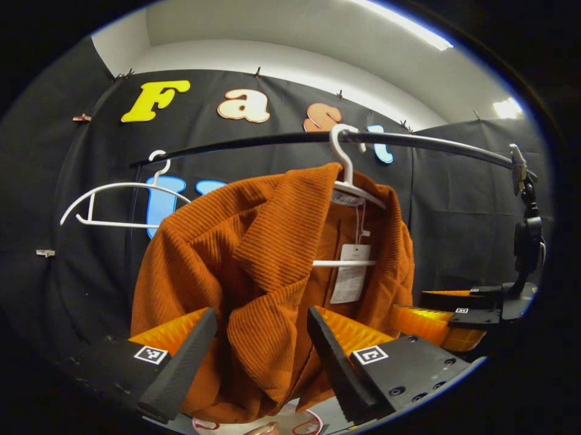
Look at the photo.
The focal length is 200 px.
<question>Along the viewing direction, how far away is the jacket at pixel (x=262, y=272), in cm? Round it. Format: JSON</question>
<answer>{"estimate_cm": 14}</answer>
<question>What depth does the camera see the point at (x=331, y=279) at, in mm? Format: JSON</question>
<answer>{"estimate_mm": 227}</answer>
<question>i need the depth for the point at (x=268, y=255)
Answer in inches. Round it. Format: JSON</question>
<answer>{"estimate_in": 6}</answer>
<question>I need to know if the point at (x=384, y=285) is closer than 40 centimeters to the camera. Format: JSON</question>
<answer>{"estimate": true}</answer>
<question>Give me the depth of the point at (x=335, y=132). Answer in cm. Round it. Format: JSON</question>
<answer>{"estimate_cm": 21}</answer>
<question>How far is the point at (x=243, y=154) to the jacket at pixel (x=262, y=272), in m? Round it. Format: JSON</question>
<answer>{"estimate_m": 0.67}</answer>
